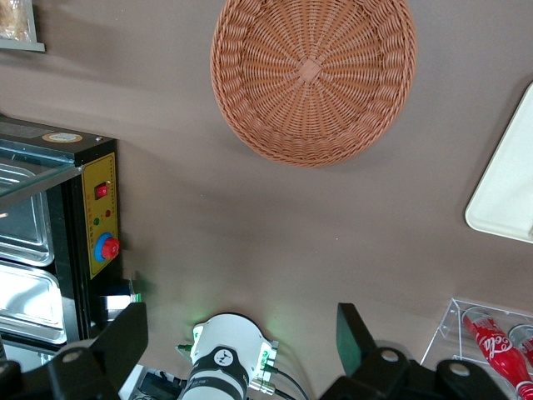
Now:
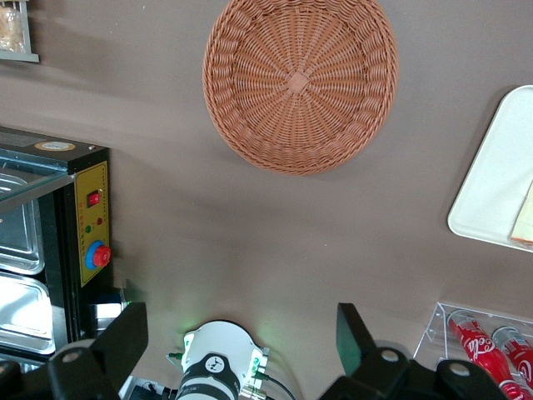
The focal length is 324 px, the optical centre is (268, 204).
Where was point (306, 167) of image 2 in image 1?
[318, 158]
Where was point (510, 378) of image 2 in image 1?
[528, 379]
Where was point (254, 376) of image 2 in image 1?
[263, 368]
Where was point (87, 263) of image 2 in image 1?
[95, 255]
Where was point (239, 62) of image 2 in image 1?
[248, 50]
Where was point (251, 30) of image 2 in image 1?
[261, 15]
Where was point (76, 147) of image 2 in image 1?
[83, 139]
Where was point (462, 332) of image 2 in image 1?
[478, 330]
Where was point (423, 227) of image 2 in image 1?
[439, 222]
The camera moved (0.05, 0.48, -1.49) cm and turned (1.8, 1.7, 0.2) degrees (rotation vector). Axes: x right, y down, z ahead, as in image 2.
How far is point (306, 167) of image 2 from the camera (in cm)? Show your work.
In image 1: (318, 158)
Lens distortion: small
Corrected for the turn = (318, 158) rotated by (-1.8, -1.7, -0.2) degrees = (308, 168)
Shift in x = 308 − 306 = 2 px, too small to triangulate
Depth by eye ≈ 53.8 cm
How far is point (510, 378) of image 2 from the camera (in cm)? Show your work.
In image 1: (528, 379)
Lens distortion: small
Corrected for the turn = (528, 379) rotated by (-1.8, -1.7, -0.2) degrees = (517, 387)
Shift in y = 387 − 378 = 9 px, too small to triangulate
Depth by eye ≈ 54.6 cm
